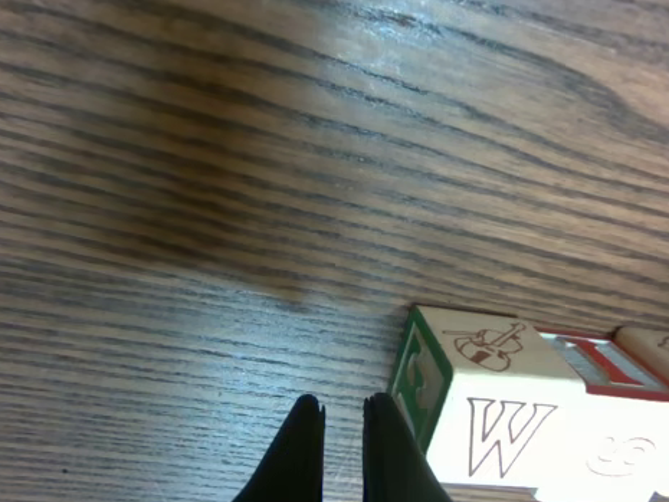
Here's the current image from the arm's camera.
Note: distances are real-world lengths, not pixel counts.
The direct distance between pixel (229, 446) and pixel (643, 174) works out to 127 millimeters.
The direct distance between pixel (652, 377) and pixel (144, 410) works out to 125 millimeters.
The direct distance between pixel (619, 440) and pixel (251, 429) works out to 89 millimeters.
Relative to the camera, pixel (619, 440) sits at a depth of 101 millimeters.
